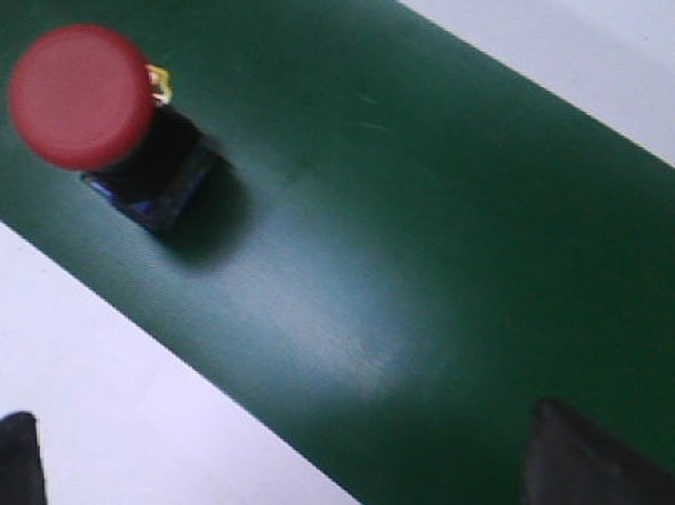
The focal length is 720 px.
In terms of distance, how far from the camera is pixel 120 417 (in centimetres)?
30.2

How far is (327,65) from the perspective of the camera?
257 millimetres

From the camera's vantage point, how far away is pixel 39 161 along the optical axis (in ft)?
0.826

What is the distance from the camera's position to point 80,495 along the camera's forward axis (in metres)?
0.296

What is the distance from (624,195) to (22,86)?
188 millimetres

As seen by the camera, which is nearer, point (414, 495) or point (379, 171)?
point (414, 495)

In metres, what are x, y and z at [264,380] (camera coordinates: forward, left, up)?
(0.235, 0.024, -0.042)

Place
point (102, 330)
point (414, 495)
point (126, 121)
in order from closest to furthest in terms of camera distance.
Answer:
point (126, 121) → point (414, 495) → point (102, 330)

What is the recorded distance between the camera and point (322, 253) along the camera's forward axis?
0.798 feet

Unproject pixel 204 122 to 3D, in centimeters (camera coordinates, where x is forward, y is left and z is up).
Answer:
(25.4, 4.7, 4.6)

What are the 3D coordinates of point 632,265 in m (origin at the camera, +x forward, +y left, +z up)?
(0.241, -0.094, -0.004)

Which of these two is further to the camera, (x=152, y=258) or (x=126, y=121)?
(x=152, y=258)

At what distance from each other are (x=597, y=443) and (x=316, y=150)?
0.168 m

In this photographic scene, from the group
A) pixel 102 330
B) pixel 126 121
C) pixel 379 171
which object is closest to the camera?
pixel 126 121

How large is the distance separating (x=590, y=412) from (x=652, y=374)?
0.023 meters

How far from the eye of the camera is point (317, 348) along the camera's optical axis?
0.778 ft

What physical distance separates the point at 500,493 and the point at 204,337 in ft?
0.345

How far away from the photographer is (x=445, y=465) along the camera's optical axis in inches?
9.02

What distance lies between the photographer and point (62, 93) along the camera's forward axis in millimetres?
141

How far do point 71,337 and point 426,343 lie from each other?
16.2 centimetres

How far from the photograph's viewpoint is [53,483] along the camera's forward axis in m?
0.297

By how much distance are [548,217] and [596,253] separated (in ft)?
0.061

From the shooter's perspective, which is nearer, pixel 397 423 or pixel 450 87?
pixel 397 423
